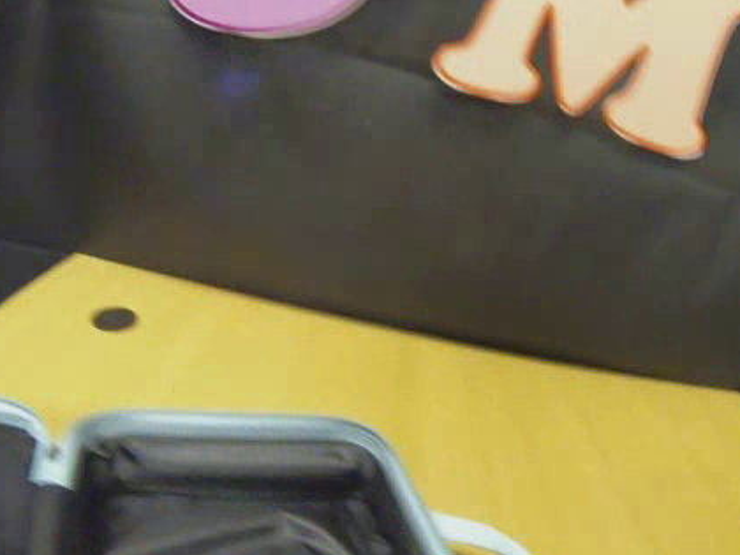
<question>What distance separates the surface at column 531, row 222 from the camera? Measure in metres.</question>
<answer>I'd estimate 0.607m.</answer>
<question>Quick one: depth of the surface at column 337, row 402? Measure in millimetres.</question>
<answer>It's 527mm away.</answer>
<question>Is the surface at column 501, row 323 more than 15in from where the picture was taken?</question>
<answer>yes</answer>
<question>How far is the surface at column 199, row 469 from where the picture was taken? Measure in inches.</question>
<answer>Approximately 13.6in.</answer>
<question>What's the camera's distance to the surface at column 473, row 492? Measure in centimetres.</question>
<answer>Its depth is about 42.6cm.</answer>
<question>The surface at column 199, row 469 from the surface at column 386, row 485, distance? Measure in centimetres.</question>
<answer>I'd say 12.7cm.</answer>
